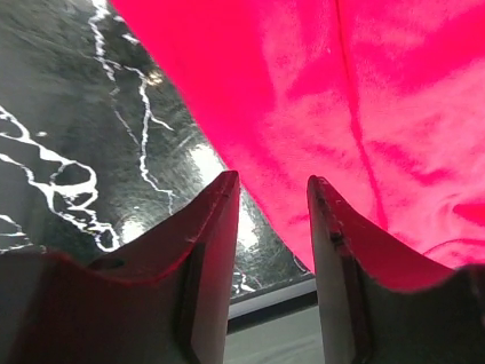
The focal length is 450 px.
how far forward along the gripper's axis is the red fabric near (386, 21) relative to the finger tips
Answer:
2.1 inches
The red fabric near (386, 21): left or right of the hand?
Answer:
right
